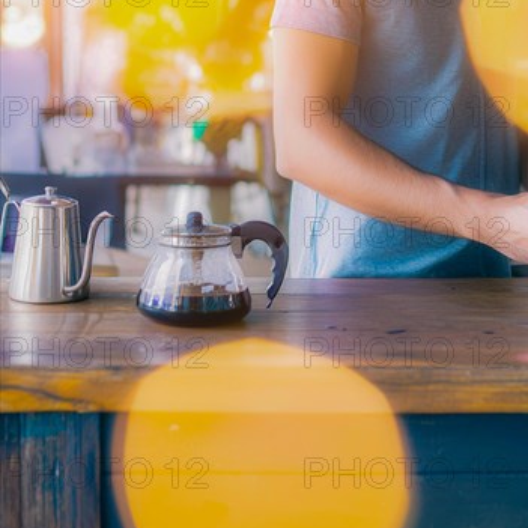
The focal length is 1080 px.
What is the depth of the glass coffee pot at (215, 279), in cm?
171.5
